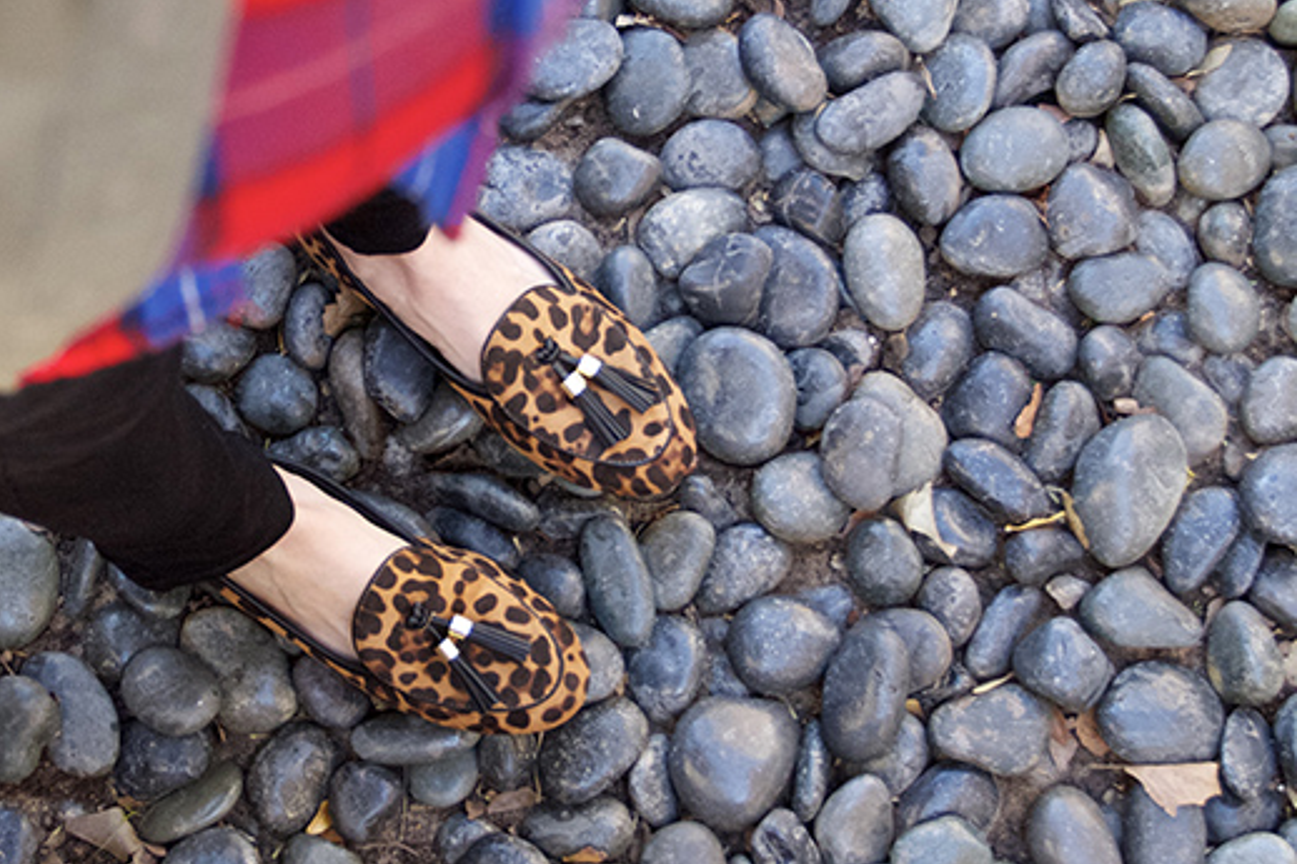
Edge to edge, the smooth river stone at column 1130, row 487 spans 5.1 cm.
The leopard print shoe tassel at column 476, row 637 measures 2.8 cm across.
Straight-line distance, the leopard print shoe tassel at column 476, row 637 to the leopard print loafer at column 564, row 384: 12.3 cm.
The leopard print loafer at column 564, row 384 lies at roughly 115.7 cm from the camera.
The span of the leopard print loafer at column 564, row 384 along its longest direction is 20.6 cm.
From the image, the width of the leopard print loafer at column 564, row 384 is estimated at 8.0 cm.
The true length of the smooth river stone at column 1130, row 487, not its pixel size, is 7.5 cm.
